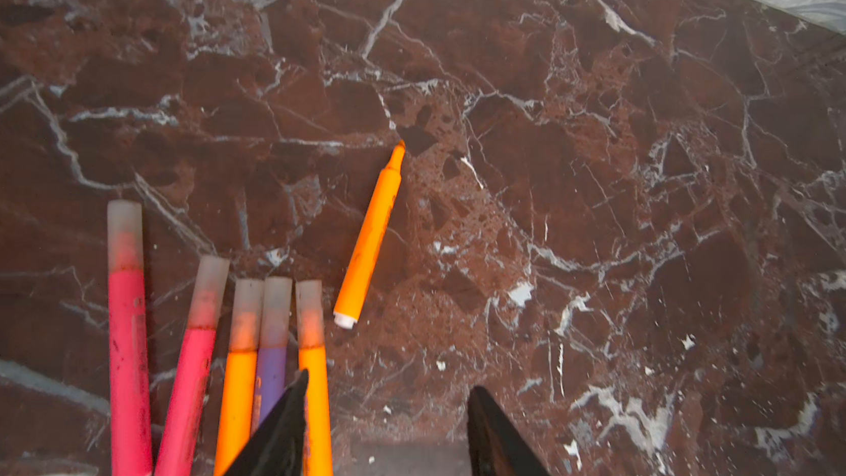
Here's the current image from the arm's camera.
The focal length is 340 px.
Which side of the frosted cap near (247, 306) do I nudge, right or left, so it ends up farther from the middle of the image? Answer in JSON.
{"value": "right"}
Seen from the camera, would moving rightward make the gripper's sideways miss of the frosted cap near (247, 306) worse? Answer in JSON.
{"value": "yes"}
